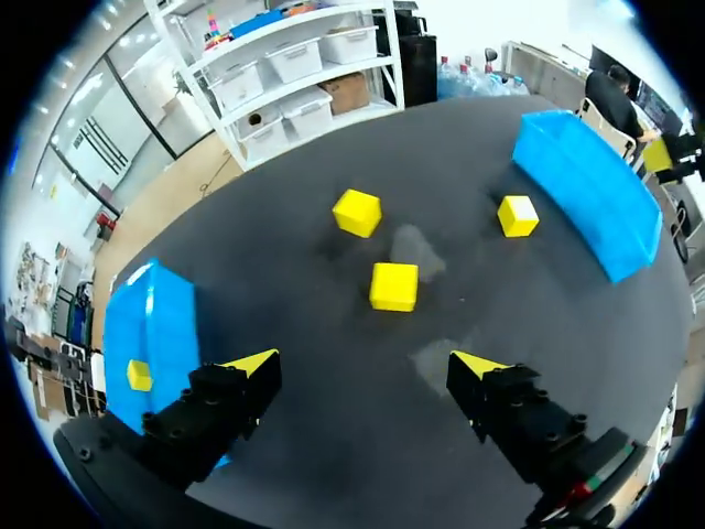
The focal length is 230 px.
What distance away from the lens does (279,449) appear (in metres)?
0.15

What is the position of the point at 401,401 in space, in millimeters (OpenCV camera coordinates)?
(30, 104, 160)

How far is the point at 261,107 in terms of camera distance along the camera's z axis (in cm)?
98.7

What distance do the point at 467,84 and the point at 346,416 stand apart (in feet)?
5.85

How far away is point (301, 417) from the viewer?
0.16m

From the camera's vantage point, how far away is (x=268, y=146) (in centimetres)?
120.8

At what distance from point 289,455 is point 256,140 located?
4.856 ft

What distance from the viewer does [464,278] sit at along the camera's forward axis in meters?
0.19

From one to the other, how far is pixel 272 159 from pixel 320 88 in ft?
4.33

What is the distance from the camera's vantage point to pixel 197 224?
0.28 metres

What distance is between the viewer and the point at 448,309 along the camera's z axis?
0.607 feet

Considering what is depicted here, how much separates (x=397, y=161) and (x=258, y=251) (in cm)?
19.9

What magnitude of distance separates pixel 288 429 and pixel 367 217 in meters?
0.20

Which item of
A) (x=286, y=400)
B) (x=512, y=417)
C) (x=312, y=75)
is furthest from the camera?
(x=312, y=75)

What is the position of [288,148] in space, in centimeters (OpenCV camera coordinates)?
(-47.4, -76.5, 126.6)

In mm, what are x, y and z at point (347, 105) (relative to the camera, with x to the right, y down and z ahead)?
(-108, -1124, 1297)

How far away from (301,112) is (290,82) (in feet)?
0.72

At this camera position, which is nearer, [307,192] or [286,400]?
[286,400]

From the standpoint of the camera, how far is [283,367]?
184 millimetres

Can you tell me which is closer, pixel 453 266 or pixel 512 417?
pixel 512 417

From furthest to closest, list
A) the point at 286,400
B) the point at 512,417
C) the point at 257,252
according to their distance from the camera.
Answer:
the point at 257,252 → the point at 286,400 → the point at 512,417

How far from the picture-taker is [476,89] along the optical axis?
3.436ft

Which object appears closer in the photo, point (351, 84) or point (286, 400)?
point (286, 400)
